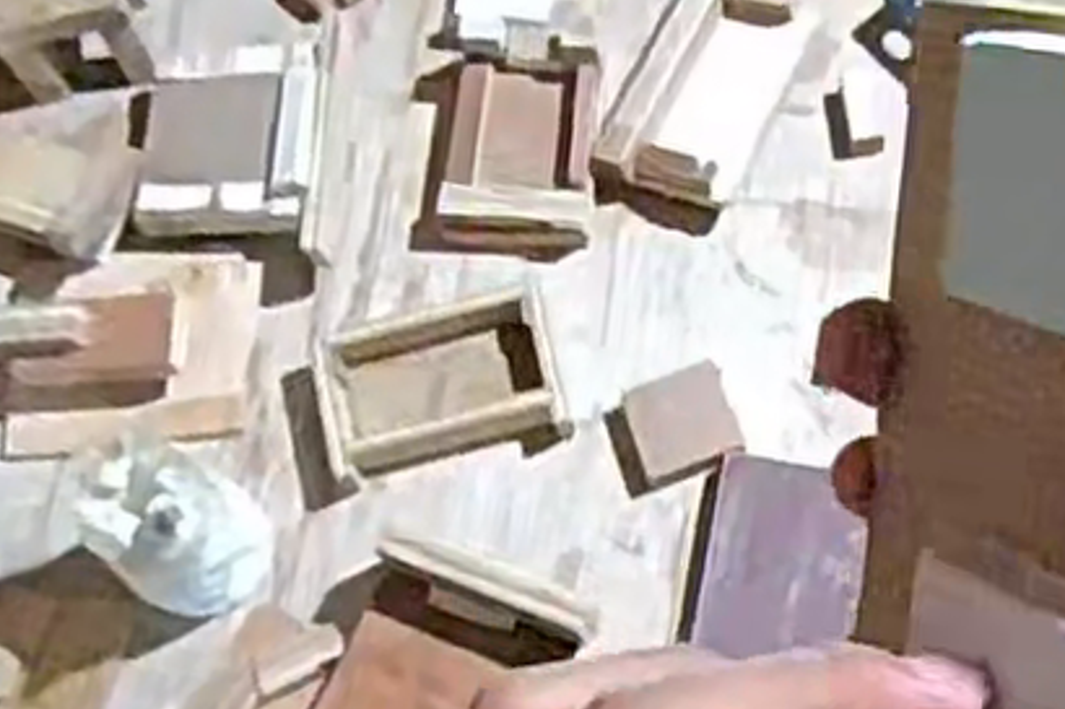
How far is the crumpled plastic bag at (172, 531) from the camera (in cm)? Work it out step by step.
Opposite edges: (77, 532), (275, 532)
Physical size ≈ 9.0 cm
Size in the image = 275 − 77 = 198 px
Focal length ≈ 1610 px
Depth = focal length × physical size ÷ size in the image = 1610 × 9.0 ÷ 198 = 73.2 cm
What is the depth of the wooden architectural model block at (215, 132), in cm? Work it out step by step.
Opposite edges: (247, 48), (247, 238)
Physical size ≈ 9.8 cm
Size in the image = 238 − 48 = 190 px
Depth = focal length × physical size ÷ size in the image = 1610 × 9.8 ÷ 190 = 83.0 cm
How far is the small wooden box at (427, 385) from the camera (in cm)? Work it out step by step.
Opposite edges: (319, 414), (553, 364)
Physical size ≈ 12.0 cm
Size in the image = √((553 − 319)² + (414 − 364)²) = 239 px
Depth = focal length × physical size ÷ size in the image = 1610 × 12.0 ÷ 239 = 80.8 cm
